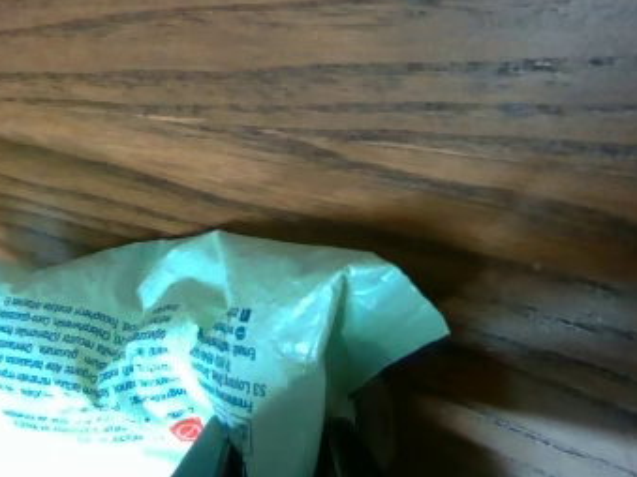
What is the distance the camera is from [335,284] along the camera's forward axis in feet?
0.27

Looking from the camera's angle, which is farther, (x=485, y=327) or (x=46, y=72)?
(x=46, y=72)

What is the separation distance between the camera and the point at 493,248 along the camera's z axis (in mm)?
81

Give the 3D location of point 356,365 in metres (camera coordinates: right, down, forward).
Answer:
(0.005, 0.019, 0.090)

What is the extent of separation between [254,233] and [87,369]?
36 mm

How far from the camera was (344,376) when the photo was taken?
90 millimetres

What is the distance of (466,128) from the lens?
7.5cm

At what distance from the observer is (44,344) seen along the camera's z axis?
4.06 inches

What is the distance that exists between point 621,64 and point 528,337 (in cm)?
3.7

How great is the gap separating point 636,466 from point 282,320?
51mm

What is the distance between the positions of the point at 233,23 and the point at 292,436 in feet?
0.19

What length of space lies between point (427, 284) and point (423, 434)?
0.03 meters

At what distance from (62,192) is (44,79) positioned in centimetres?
2.5

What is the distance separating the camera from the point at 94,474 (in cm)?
10.4

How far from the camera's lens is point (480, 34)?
0.07 m

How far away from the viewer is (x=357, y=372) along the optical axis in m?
0.09

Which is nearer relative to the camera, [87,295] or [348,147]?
[348,147]

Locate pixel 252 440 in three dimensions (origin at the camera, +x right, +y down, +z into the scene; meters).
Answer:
(-0.009, 0.027, 0.082)

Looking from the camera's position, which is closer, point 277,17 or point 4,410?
point 277,17

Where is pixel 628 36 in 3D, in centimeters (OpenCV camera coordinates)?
(3.1, -2.0, 6.2)

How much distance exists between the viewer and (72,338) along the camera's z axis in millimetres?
103
